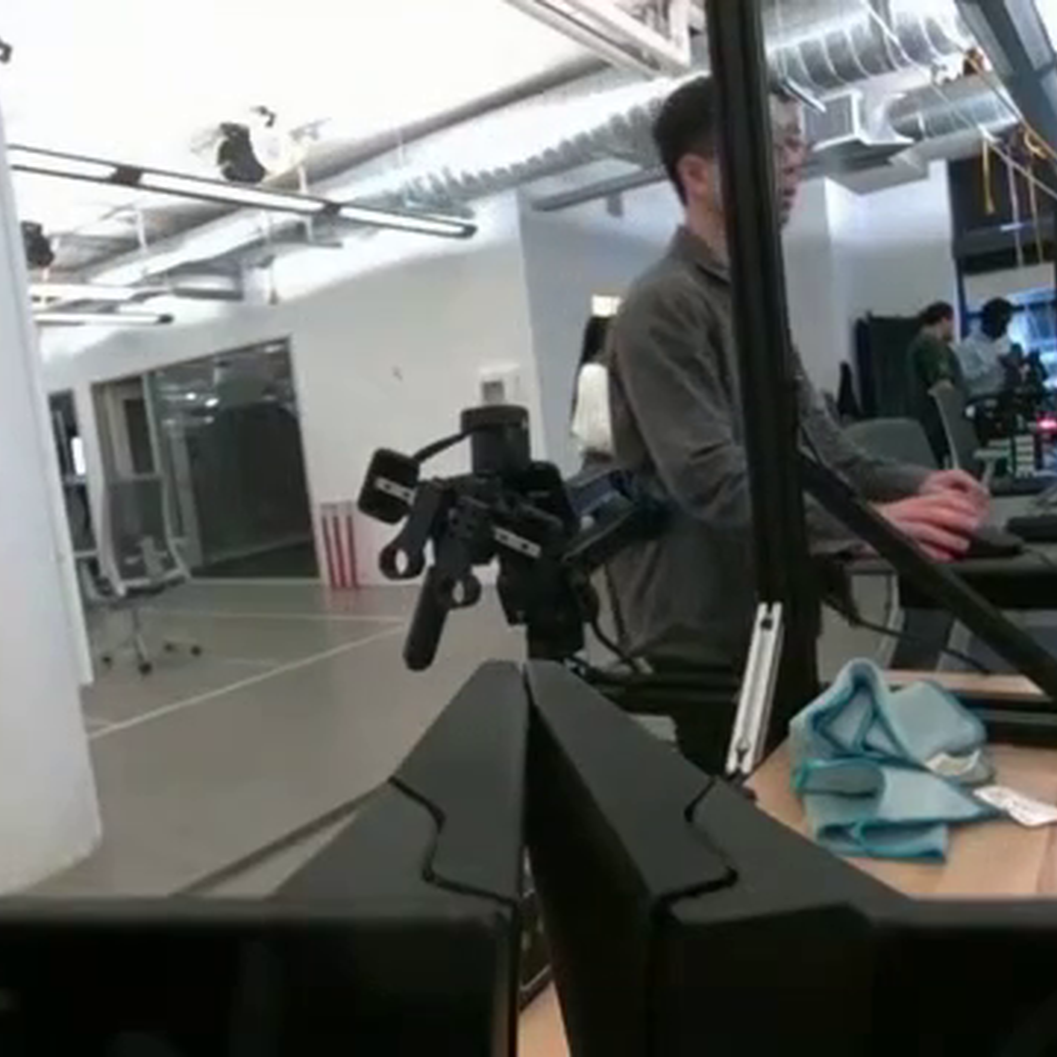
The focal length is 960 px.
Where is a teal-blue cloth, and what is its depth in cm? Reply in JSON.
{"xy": [891, 753], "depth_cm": 67.8}
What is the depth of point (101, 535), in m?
5.749
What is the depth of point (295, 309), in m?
5.983
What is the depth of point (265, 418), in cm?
607.2
